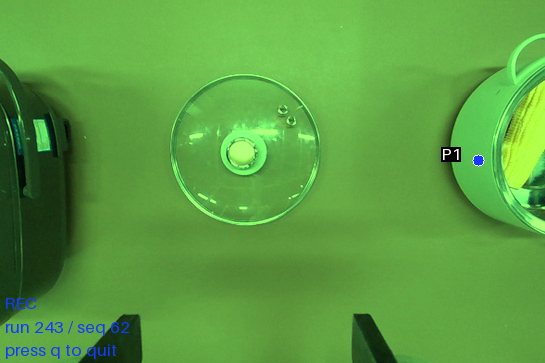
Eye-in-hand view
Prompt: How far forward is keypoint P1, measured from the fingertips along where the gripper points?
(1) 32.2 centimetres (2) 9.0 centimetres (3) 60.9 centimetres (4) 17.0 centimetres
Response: 1

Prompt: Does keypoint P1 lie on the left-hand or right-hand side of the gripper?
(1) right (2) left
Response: 1

